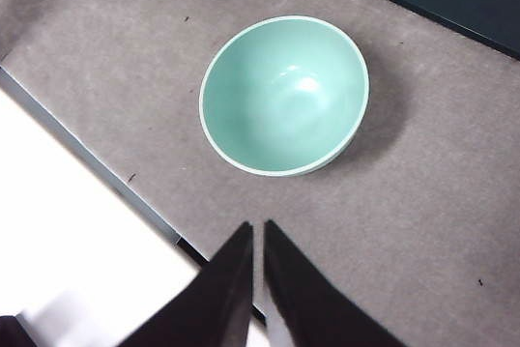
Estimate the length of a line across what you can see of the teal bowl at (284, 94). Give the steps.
Physical size ≈ 12.4 cm
Opposite edges: (198, 96), (368, 96)
Apparent size = 368 - 198 = 170 px
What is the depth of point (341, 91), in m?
0.33
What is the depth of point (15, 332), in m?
0.35
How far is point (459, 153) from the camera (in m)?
0.31
